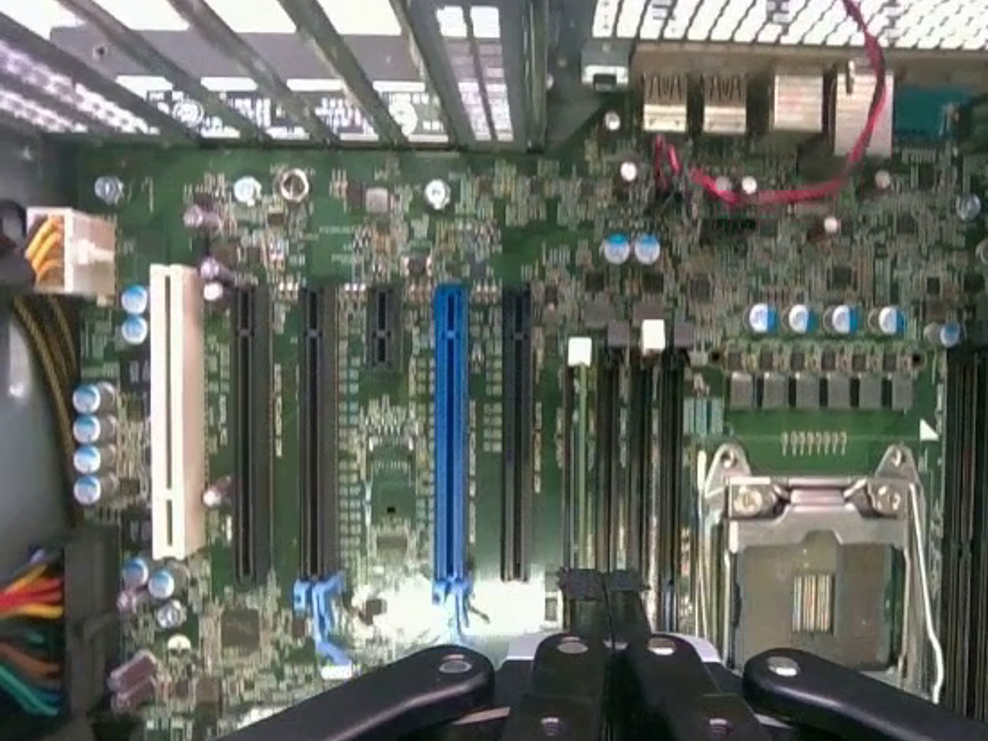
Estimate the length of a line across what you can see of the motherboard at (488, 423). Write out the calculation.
Physical size ≈ 27.0 cm
Opposite edges: (90, 455), (945, 387)
Apparent size = √((945 − 90)² + (455 − 387)²) = 858 px
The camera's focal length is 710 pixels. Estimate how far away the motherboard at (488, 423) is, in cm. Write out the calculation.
Distance from the camera = focal length × physical size ÷ apparent size = 710 × 27.0 ÷ 858 = 22.3 cm
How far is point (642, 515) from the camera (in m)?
0.226
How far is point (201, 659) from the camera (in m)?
0.223
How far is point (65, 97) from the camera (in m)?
0.176
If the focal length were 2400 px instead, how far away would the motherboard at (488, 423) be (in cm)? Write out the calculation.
Distance from the camera = focal length × physical size ÷ apparent size = 2400 × 27.0 ÷ 858 = 75.5 cm
